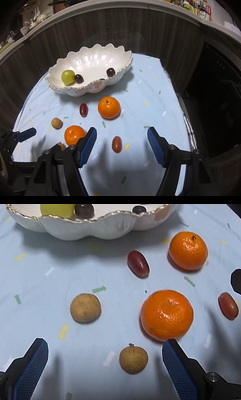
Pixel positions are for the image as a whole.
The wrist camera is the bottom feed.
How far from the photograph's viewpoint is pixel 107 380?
0.14 meters

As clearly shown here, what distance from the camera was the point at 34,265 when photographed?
19.4 cm

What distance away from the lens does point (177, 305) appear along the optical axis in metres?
0.14

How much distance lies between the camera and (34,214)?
0.22 meters

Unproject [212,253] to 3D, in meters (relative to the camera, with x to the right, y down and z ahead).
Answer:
(0.127, -0.064, 0.216)

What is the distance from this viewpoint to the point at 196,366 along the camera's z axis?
0.278 ft

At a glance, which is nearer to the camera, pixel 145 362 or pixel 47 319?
pixel 145 362

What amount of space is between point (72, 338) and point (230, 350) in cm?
15.4

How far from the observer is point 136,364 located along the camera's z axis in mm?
133

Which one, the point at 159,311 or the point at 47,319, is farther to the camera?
the point at 47,319

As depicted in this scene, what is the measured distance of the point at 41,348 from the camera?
0.328 feet

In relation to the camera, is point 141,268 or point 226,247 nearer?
point 141,268

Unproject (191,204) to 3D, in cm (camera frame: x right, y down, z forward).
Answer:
(13.5, -17.6, 27.7)

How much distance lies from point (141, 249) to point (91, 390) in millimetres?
166

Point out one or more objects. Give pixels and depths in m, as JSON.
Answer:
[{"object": "smaller longan", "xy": [133, 359], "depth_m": 0.133}, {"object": "red grape", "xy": [138, 263], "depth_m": 0.188}, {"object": "brown longan", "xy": [85, 307], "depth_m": 0.151}, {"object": "green fruit", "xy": [57, 204], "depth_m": 0.194}]

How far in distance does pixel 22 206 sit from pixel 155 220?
7.42 inches

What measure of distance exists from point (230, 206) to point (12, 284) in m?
0.88

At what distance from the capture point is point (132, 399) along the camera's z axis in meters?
0.13
